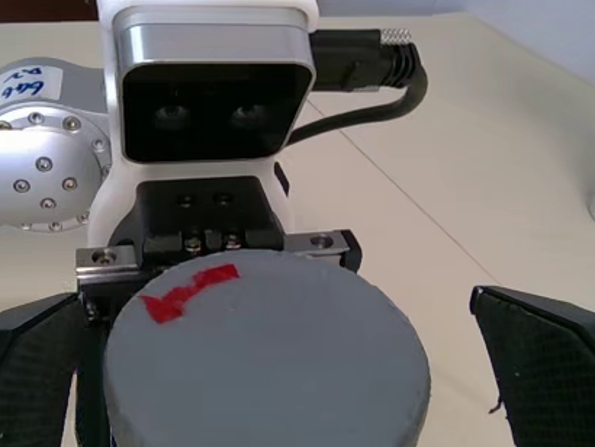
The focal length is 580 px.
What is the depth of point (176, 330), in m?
0.08
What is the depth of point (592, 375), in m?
0.07
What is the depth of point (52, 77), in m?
0.20
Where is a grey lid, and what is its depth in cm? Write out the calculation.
Location: (270, 407)
Edges: (106, 388), (428, 388)
Size in pixels = 428 − 106 = 322 px
Physical size ≈ 4.2 cm
Depth = focal length × physical size / size in pixels = 580 × 4.2 / 322 = 7.6 cm
